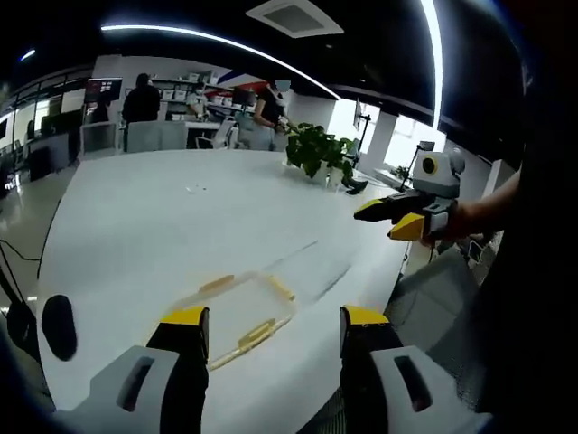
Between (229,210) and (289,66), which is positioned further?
(289,66)

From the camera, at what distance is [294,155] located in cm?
91.7

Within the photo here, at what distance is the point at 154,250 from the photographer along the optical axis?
0.298m

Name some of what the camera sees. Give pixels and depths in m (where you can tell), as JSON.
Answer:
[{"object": "potted green plant", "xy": [318, 155], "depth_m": 0.848}, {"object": "white table", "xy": [180, 217], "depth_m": 0.412}, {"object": "clear plastic food container", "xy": [236, 307]}]

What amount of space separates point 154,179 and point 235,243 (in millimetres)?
430

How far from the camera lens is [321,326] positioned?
263 millimetres

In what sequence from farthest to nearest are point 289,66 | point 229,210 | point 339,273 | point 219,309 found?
point 289,66 > point 229,210 > point 339,273 > point 219,309

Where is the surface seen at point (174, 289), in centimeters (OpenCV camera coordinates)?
(-16.7, 11.0, 24.8)

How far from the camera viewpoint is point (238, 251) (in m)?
0.372

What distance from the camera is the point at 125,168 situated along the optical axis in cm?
57.5

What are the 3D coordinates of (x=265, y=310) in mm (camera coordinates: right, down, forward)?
(-27, 140, 268)

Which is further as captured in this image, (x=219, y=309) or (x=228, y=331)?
(x=219, y=309)

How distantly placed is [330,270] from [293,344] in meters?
0.200

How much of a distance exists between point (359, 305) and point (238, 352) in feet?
0.783

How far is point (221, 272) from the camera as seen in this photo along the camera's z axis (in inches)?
12.24

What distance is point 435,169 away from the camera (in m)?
0.204

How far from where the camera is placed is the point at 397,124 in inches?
186.38

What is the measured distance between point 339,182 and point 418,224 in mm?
803
